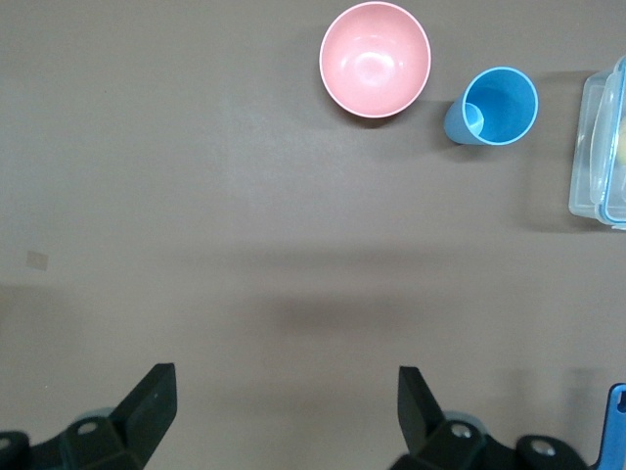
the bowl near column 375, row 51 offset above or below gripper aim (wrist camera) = 0.26 m up
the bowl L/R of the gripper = Right
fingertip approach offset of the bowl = 0.35 m
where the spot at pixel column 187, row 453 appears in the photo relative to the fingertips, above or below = Below
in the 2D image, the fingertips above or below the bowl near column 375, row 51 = Below
